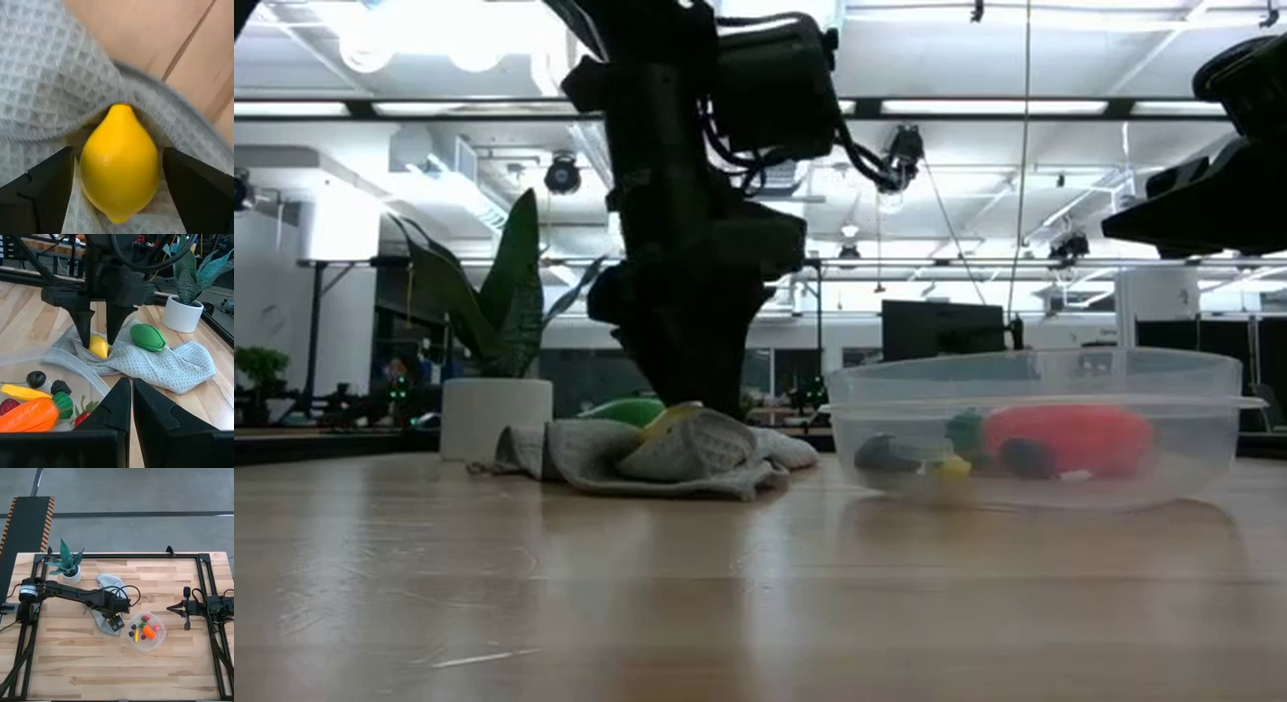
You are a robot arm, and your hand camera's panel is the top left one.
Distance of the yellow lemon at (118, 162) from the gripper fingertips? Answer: ~0.7 cm
